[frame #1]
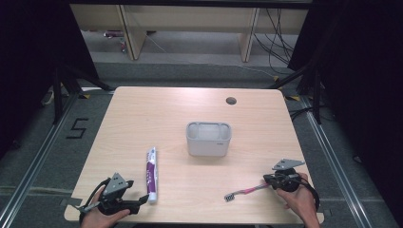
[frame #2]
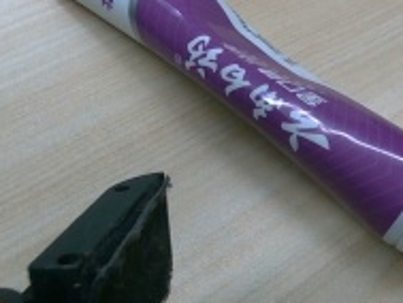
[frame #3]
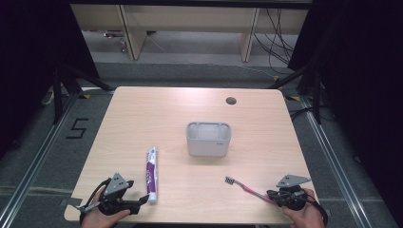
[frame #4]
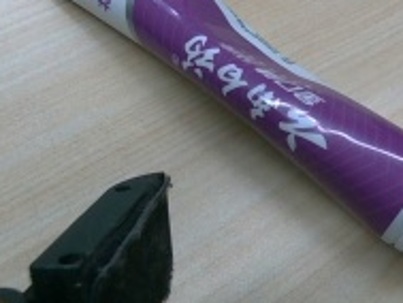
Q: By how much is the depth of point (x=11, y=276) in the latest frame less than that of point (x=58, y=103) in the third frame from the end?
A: 31 millimetres.
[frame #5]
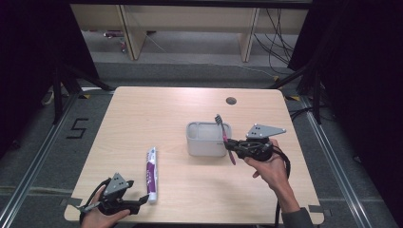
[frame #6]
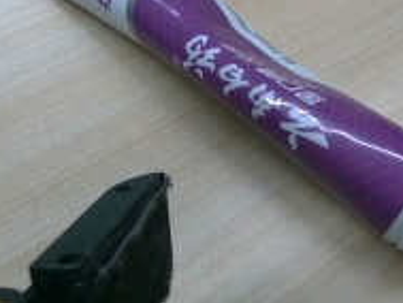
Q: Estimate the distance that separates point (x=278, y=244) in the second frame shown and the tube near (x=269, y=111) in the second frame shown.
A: 40 millimetres.
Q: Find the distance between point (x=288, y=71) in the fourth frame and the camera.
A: 145 millimetres.
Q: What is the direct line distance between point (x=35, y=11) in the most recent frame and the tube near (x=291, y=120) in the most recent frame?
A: 120 millimetres.
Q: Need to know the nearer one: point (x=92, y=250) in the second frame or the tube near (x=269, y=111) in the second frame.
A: Point (x=92, y=250) in the second frame.
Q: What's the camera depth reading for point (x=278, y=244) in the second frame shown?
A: 137 millimetres.
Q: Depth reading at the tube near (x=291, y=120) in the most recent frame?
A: 128 millimetres.
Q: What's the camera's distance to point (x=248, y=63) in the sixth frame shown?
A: 138 millimetres.
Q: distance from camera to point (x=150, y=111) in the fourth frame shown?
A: 166 millimetres.
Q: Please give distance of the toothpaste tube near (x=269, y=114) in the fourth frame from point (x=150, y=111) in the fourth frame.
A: 51 millimetres.
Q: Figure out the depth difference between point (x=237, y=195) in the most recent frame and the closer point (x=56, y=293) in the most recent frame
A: 78 millimetres.
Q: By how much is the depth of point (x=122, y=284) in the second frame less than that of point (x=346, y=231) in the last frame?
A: 59 millimetres.
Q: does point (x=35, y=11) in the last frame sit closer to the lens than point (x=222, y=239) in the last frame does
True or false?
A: False.
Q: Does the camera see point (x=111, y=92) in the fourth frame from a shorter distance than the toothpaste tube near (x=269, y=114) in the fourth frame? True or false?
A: False.
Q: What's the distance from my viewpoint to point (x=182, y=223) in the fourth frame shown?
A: 144 millimetres.
